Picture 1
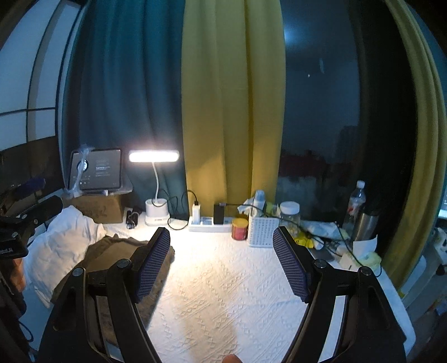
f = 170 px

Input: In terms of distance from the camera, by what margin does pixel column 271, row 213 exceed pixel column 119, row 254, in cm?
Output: 14 cm
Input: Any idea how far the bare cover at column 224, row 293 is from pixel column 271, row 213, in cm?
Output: 30 cm
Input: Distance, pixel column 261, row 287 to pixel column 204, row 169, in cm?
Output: 43 cm
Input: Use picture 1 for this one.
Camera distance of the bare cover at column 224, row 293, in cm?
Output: 36 cm
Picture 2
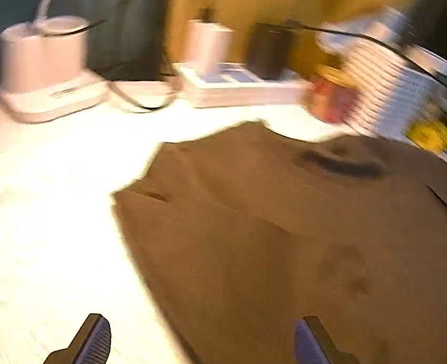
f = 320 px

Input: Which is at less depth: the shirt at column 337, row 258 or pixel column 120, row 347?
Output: pixel column 120, row 347
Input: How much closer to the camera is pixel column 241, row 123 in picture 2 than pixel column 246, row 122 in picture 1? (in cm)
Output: 27 cm
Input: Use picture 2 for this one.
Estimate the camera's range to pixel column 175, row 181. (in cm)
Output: 23 cm
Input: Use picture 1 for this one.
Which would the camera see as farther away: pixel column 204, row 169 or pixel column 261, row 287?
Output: pixel column 204, row 169
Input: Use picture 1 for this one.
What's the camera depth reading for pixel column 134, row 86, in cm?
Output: 48 cm
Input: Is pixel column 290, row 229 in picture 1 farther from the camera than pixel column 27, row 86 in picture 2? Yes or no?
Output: yes
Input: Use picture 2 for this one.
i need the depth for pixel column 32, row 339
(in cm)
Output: 12 cm
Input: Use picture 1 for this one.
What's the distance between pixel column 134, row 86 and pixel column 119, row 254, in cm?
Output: 55 cm
